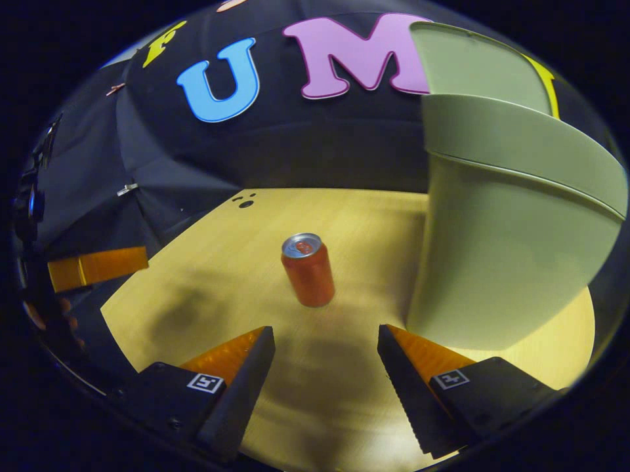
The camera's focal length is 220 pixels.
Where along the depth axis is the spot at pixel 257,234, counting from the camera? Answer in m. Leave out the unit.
0.520

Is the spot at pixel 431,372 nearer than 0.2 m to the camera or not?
Yep

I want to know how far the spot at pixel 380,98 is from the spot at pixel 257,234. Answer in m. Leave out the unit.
0.476

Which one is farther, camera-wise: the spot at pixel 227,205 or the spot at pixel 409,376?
spot at pixel 227,205

